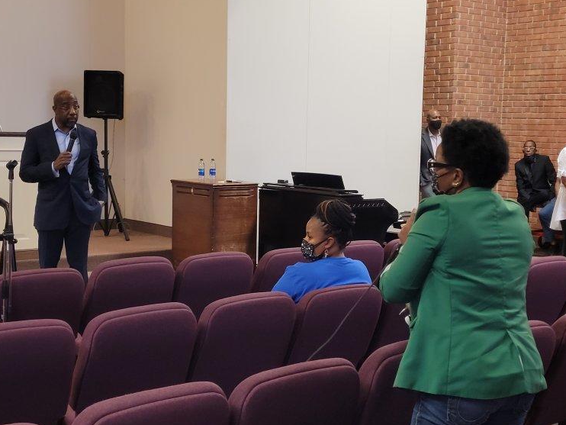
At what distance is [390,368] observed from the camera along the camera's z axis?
2.01m

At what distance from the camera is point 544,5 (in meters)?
10.1

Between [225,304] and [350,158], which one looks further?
[350,158]

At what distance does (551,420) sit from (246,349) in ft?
3.69

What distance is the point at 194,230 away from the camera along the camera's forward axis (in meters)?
6.52

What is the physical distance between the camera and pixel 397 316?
3.17 metres

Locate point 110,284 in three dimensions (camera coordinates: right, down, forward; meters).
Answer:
(-0.74, 0.31, 3.20)

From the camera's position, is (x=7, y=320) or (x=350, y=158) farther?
(x=350, y=158)

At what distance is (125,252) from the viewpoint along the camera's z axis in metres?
7.04

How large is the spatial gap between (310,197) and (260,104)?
155 cm

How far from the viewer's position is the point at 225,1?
6.99m

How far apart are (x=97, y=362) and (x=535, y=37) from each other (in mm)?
9381

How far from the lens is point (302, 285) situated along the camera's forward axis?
118 inches

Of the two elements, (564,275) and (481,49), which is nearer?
(564,275)

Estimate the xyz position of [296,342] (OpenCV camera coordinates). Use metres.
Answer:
(0.05, 0.49, 2.78)

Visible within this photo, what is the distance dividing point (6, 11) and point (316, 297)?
6.22 metres

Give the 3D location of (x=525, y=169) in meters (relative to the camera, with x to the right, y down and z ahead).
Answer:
(3.16, -0.56, 9.63)

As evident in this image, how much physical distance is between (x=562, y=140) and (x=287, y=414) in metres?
9.07

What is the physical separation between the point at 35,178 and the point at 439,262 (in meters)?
3.44

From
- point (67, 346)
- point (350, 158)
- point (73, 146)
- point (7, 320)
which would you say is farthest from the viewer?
point (350, 158)

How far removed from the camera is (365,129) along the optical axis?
7.93m

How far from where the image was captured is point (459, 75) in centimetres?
993

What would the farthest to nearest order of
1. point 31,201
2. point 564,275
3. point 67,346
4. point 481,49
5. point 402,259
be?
1. point 481,49
2. point 31,201
3. point 564,275
4. point 67,346
5. point 402,259
